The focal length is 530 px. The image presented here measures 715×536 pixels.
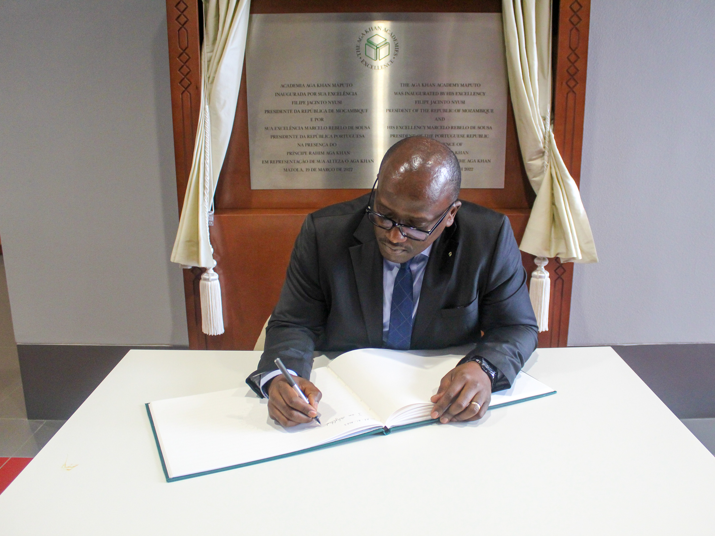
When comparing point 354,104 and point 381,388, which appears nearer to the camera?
point 381,388

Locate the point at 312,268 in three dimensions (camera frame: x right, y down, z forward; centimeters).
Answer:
(-13, 0, 159)

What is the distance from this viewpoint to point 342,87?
236 centimetres

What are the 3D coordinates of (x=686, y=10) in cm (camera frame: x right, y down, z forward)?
(152, -119, 238)

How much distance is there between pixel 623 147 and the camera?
251 cm

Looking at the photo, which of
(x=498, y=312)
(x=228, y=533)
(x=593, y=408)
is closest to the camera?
(x=228, y=533)

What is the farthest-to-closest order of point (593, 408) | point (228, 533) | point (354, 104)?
point (354, 104) > point (593, 408) > point (228, 533)

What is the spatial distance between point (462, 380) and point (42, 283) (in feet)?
7.77

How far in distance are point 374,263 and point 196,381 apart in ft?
1.94

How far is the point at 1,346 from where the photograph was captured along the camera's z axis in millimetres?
3603

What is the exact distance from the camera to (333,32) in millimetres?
2310

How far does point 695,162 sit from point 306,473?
8.17 feet

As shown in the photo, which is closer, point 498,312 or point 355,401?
point 355,401

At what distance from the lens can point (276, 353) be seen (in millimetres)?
1404

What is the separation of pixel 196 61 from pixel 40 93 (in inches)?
32.9

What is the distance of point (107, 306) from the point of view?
9.00 ft

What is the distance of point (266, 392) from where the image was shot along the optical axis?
1.30 meters

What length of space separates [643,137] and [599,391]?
169cm

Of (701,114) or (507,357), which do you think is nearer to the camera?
(507,357)

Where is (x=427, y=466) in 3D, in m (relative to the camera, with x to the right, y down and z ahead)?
(0.14, 0.40, 1.05)

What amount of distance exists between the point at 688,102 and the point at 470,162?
3.61ft

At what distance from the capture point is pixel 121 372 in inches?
57.8

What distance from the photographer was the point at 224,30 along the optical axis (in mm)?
2225
